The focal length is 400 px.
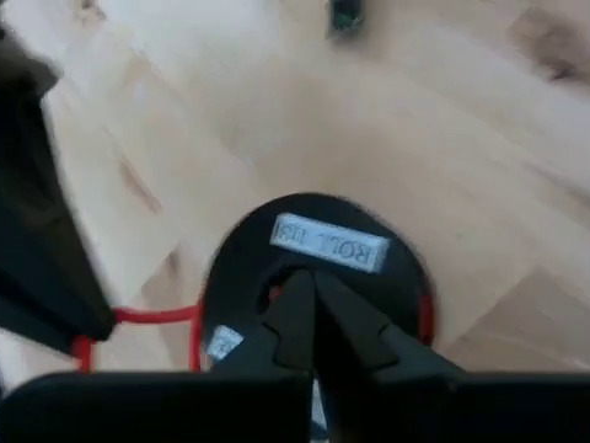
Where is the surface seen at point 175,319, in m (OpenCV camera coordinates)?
(-0.052, 0.042, 0.172)

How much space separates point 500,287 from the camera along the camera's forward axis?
0.401 ft

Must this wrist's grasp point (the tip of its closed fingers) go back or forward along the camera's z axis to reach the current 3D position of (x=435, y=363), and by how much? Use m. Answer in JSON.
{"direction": "back", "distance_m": 0.048}

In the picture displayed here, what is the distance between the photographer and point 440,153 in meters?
0.136

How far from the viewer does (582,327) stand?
0.368 feet

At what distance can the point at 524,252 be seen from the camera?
12.1 cm

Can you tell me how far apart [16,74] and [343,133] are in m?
0.104

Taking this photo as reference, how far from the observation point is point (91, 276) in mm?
112

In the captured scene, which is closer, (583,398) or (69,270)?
(583,398)

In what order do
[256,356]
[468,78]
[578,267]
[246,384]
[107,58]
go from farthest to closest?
[107,58] → [468,78] → [578,267] → [256,356] → [246,384]

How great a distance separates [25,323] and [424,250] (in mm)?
117

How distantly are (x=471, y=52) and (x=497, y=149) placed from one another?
0.036 metres

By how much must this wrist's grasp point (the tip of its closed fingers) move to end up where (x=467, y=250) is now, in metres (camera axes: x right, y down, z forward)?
(0.048, -0.009, 0.018)

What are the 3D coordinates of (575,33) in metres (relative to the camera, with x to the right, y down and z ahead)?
(0.086, -0.057, 0.125)

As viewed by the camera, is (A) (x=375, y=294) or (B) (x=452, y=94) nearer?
(A) (x=375, y=294)

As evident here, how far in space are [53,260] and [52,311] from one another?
14mm

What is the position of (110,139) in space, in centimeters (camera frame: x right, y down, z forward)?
(-10.0, -4.4, 21.2)

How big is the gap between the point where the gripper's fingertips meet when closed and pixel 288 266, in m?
0.011

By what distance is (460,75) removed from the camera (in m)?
0.138

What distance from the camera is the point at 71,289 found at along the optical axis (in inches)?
3.95

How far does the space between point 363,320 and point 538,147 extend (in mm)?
88

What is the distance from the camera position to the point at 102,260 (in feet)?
0.650

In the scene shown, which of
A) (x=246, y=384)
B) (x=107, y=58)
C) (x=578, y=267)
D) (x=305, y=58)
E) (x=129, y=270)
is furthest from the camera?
(x=107, y=58)

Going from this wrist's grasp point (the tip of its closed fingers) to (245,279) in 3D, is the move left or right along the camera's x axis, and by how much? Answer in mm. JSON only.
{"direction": "left", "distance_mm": 21}

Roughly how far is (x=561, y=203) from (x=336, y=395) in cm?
8.7

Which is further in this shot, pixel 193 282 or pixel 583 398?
pixel 193 282

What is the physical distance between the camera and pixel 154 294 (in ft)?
0.589
